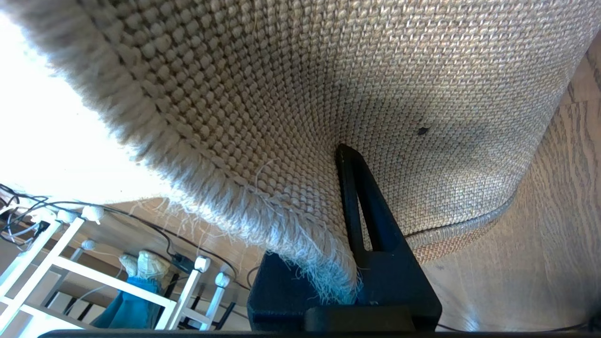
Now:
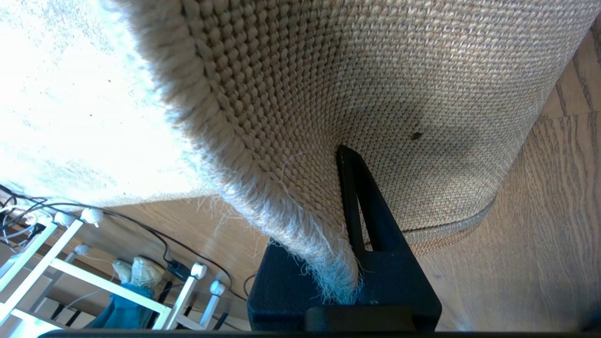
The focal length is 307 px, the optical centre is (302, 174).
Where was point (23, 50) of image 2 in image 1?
out of view
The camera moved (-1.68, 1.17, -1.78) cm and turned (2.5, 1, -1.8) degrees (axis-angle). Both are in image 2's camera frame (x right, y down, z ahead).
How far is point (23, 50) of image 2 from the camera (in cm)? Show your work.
Same point in image 1: out of view, so can't triangulate
Depth by eye ~ 40.3 cm
